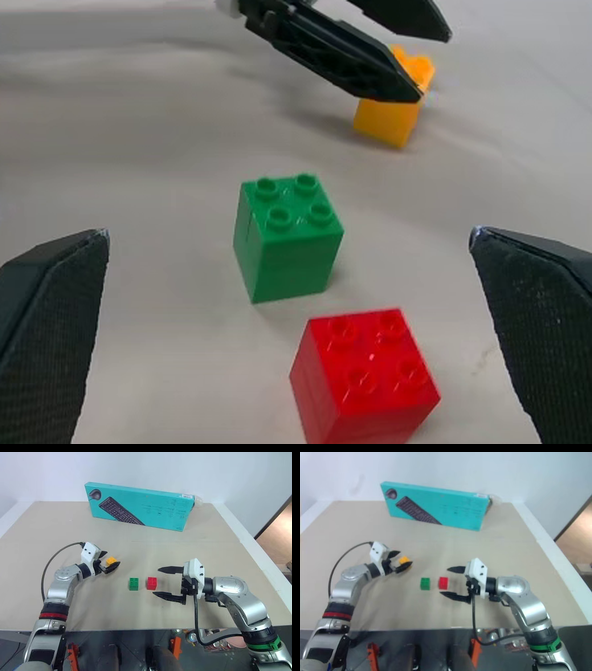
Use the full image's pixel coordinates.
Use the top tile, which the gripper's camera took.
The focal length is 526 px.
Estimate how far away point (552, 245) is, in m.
0.083
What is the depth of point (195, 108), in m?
0.284
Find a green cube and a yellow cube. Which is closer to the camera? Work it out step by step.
Green cube: pixel (288, 234), depth ≈ 17.7 cm
Yellow cube: pixel (393, 117), depth ≈ 26.6 cm
Comparison: 17.7 < 26.6
Closer: green cube
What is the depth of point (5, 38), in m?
0.320
